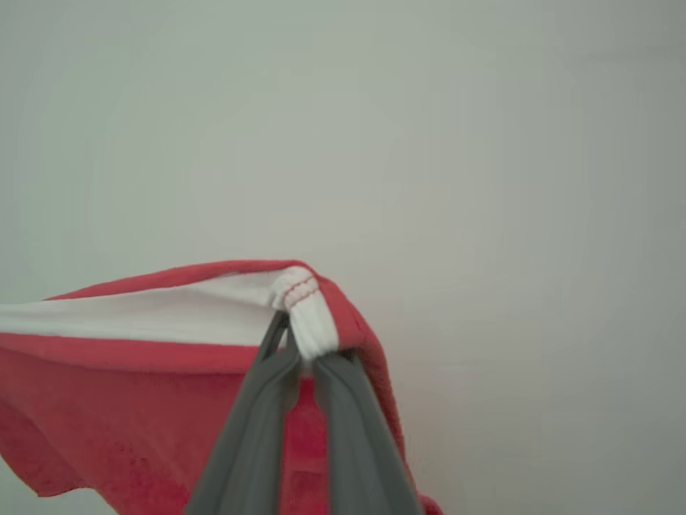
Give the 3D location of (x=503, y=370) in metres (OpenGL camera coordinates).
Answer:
(0.114, -0.081, -0.261)

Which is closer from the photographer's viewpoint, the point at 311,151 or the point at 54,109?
the point at 311,151

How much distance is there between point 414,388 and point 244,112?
12.08 inches

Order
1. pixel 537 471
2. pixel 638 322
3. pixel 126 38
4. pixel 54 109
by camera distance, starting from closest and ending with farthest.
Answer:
pixel 638 322, pixel 537 471, pixel 126 38, pixel 54 109

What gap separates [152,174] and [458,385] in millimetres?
410

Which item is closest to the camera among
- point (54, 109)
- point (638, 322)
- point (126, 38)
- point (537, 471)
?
point (638, 322)

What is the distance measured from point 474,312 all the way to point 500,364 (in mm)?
41

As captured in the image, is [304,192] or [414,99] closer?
[414,99]

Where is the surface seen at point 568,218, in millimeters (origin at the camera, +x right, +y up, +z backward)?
(143, 25, -234)

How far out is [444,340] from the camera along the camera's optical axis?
0.891 ft

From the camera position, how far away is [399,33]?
0.913 feet

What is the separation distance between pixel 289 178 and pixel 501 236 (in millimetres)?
182

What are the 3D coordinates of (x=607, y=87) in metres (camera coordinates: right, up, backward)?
(0.172, 0.110, -0.237)

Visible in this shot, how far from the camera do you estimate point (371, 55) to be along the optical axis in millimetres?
286

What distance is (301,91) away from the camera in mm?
317

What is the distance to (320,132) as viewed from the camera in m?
0.301

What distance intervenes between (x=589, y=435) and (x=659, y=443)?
4.0cm

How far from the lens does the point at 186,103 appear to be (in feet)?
1.257

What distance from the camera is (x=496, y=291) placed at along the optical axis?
25.5cm

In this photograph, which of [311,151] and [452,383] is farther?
[311,151]

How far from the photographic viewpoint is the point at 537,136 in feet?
0.763

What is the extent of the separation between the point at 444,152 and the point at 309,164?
11.4 cm

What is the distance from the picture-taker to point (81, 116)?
42.8 centimetres
